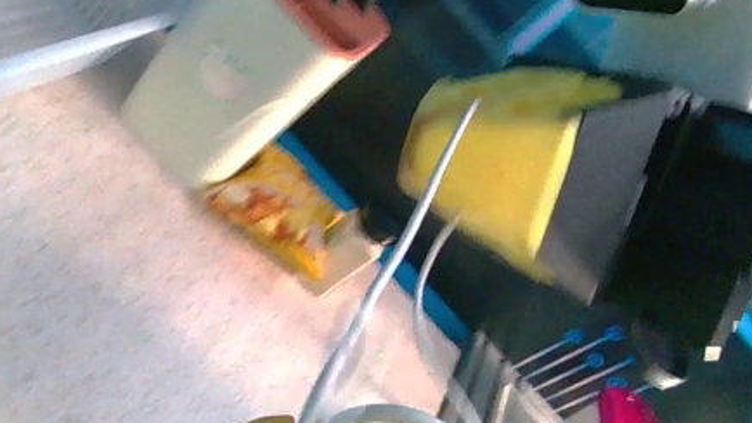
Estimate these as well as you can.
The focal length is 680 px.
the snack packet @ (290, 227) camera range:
612 mm
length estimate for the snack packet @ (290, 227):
141 mm
